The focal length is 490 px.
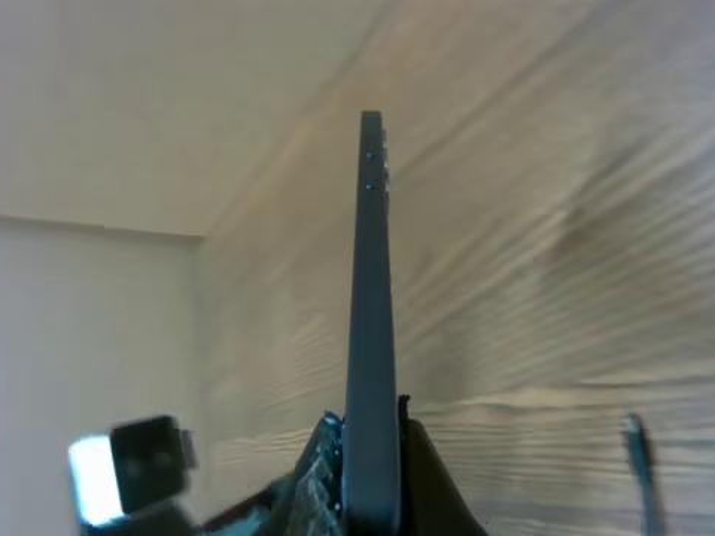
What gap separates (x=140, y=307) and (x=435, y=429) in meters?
0.706

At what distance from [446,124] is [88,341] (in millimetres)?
737

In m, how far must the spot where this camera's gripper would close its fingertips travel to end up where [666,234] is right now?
0.226

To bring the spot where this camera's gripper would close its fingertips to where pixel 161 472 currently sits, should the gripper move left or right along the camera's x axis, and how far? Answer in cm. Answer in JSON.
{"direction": "left", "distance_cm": 10.4}

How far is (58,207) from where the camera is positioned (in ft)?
2.571

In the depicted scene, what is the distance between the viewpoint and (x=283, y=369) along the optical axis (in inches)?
24.99

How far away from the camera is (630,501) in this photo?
25.7 centimetres

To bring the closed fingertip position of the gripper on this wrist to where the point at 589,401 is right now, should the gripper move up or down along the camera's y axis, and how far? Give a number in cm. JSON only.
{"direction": "down", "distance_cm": 4.5}

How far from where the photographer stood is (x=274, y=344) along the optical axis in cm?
66.6

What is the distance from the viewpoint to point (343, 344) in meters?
0.515

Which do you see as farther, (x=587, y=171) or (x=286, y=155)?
(x=286, y=155)

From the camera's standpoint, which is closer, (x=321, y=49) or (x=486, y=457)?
(x=486, y=457)

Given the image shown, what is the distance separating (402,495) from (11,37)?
0.579 metres

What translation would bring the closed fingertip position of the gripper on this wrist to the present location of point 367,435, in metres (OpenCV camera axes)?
(-0.004, -0.009, -0.022)

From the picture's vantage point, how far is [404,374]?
42.8 cm

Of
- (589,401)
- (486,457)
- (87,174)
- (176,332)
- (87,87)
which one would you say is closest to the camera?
(589,401)

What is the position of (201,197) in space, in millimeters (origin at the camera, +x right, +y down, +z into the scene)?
(-251, -115, 801)

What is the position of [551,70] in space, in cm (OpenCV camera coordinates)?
(12.9, -13.1, 31.1)

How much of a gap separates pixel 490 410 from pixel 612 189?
0.172 metres

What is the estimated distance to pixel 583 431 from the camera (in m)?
0.282

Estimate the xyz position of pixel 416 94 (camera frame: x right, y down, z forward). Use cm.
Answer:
(5.3, -15.6, 43.0)

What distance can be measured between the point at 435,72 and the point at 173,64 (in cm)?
28.8

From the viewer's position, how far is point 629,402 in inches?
10.21

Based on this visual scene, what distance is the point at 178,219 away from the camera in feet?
2.857

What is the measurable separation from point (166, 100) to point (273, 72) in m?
0.133

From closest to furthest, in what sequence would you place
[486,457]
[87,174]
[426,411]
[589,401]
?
[589,401]
[486,457]
[426,411]
[87,174]

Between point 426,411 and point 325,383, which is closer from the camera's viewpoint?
point 426,411
